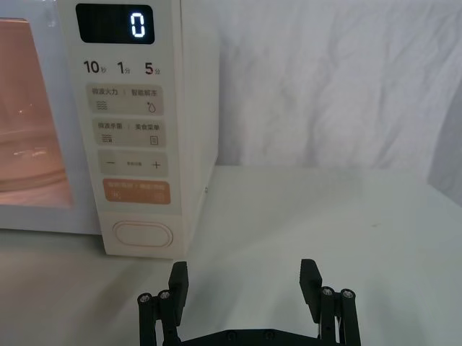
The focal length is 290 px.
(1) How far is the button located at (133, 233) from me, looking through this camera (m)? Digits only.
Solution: 0.268
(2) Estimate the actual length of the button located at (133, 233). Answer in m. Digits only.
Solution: 0.056
